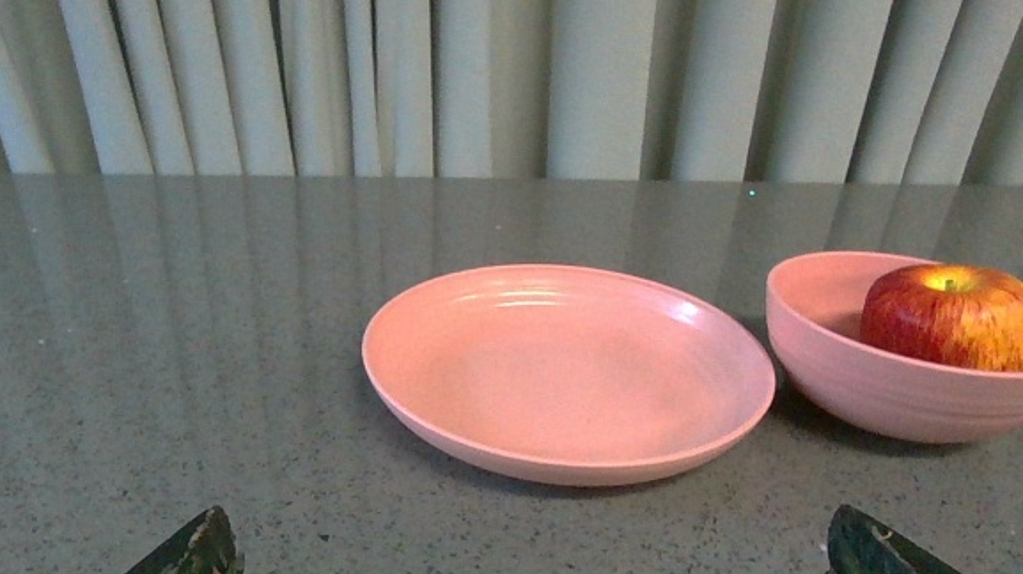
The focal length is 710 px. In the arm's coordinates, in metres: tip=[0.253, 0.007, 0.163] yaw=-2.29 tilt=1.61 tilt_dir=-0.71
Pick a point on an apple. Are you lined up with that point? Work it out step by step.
Apple: at (949, 316)
Going straight down, the gripper lands: below the image
Gap right in the image ~ 0.209 m
Gap up in the image ~ 0.203 m
Image right, in the arm's axes = (cos(yaw), sin(yaw)) = (cos(-2.29), sin(-2.29)) = (-0.659, -0.752)
Image up, in the arm's axes = (-sin(yaw), cos(yaw)) = (0.752, -0.659)
Move = gap right * image right + gap up * image up = 0.209 * (-0.659, -0.752) + 0.203 * (0.752, -0.659) = (0.015, -0.291) m
New position = tip + move = (0.253, 0.007) + (0.015, -0.291) = (0.268, -0.284) m
Length of the move = sqrt(0.015**2 + (-0.291)**2) = 0.291 m
Lined up (within 0.02 m)? 0.291 >= 0.02, so no
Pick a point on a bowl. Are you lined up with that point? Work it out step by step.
Bowl: at (882, 383)
Going straight down, the gripper lands: below the image
Gap right in the image ~ 0.169 m
Gap up in the image ~ 0.173 m
Image right, in the arm's axes = (cos(yaw), sin(yaw)) = (cos(-2.29), sin(-2.29)) = (-0.659, -0.752)
Image up, in the arm's axes = (-sin(yaw), cos(yaw)) = (0.752, -0.659)
Move = gap right * image right + gap up * image up = 0.169 * (-0.659, -0.752) + 0.173 * (0.752, -0.659) = (0.019, -0.241) m
New position = tip + move = (0.253, 0.007) + (0.019, -0.241) = (0.272, -0.234) m
Length of the move = sqrt(0.019**2 + (-0.241)**2) = 0.242 m
Lined up (within 0.02 m)? 0.242 >= 0.02, so no
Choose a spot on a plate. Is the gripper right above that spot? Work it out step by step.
Plate: at (566, 376)
Going straight down, the gripper lands: below the image
Gap right in the image ~ 0.051 m
Gap up in the image ~ 0.242 m
Image right, in the arm's axes = (cos(yaw), sin(yaw)) = (cos(-2.29), sin(-2.29)) = (-0.659, -0.752)
Image up, in the arm's axes = (-sin(yaw), cos(yaw)) = (0.752, -0.659)
Move = gap right * image right + gap up * image up = 0.051 * (-0.659, -0.752) + 0.242 * (0.752, -0.659) = (0.148, -0.198) m
New position = tip + move = (0.253, 0.007) + (0.148, -0.198) = (0.401, -0.191) m
Length of the move = sqrt(0.148**2 + (-0.198)**2) = 0.247 m
Lined up (within 0.02 m)? 0.247 >= 0.02, so no
